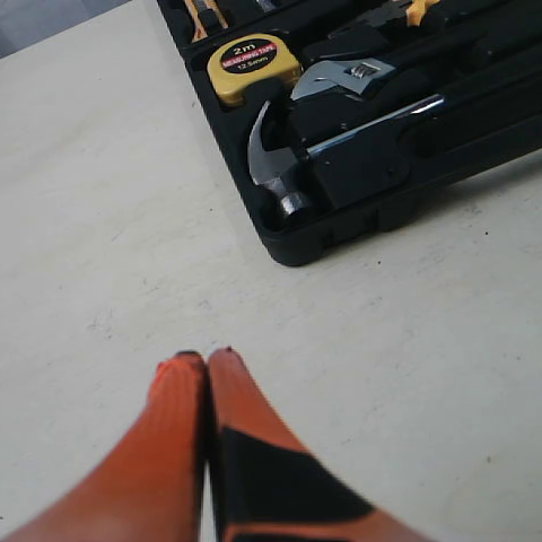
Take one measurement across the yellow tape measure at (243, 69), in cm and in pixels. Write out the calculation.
Physical span ~ 5.7 cm
Endpoints: (211, 82), (290, 52)
Apparent span = sqrt((290 - 211)**2 + (82 - 52)**2) = 85 px
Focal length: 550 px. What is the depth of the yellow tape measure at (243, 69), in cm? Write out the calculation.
Distance from the camera = focal length * physical span / apparent span = 550 * 5.7 / 85 = 36.9 cm
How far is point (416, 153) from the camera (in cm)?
28.9
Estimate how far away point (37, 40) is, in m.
0.695
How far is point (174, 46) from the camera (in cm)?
50.9
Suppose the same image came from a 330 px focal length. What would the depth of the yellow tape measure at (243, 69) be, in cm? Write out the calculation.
Distance from the camera = focal length * physical span / apparent span = 330 * 5.7 / 85 = 22.1 cm
